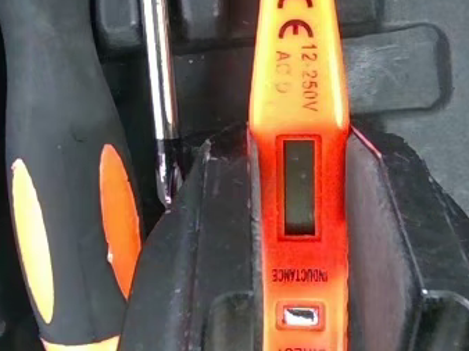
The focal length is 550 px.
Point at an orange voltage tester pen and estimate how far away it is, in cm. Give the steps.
Location: (289, 96)
Edge pixels: (249, 117), (348, 117)
Span in pixels = 348 - 249 = 99 px
Physical span ≈ 1.6 cm
Distance from the camera = focal length × physical span / span in pixels = 550 × 1.6 / 99 = 8.9 cm
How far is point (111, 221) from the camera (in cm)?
9.7
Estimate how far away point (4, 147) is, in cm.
10.0
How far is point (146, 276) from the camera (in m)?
0.06
